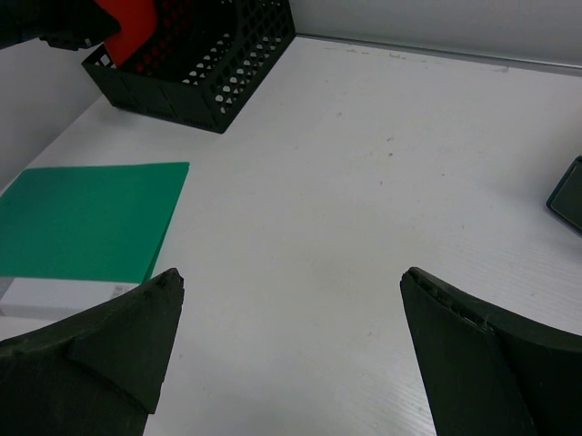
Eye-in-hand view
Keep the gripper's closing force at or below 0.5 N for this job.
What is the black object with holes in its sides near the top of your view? It is a black plastic basket.
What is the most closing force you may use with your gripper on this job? 0.5 N
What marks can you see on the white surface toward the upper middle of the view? A few small dark specks.
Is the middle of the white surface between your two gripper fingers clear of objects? Yes, it's clear.
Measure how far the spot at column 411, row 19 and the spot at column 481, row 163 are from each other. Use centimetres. Approx. 31 cm
